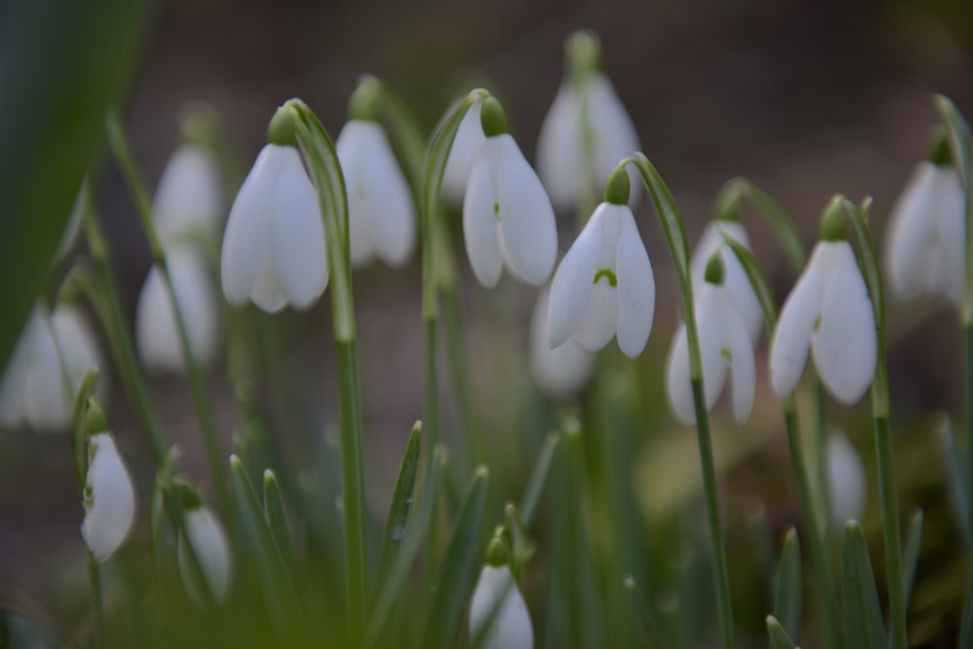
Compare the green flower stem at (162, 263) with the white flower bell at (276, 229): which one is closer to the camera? the white flower bell
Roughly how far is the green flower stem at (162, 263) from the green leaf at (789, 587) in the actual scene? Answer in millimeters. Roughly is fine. 113 millimeters
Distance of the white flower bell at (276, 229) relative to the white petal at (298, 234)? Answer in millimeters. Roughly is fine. 3 millimeters
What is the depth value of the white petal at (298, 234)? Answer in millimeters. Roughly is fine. 204 millimeters
